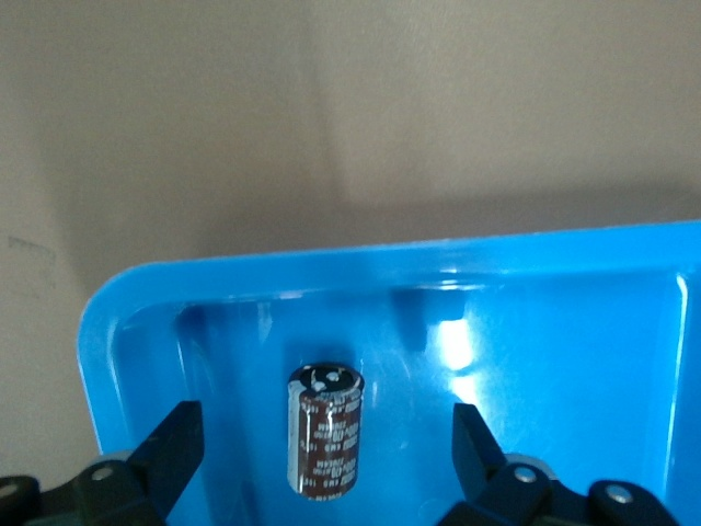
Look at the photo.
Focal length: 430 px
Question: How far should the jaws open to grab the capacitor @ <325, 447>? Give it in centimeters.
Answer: 2.8cm

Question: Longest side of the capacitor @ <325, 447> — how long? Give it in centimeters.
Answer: 5.3cm

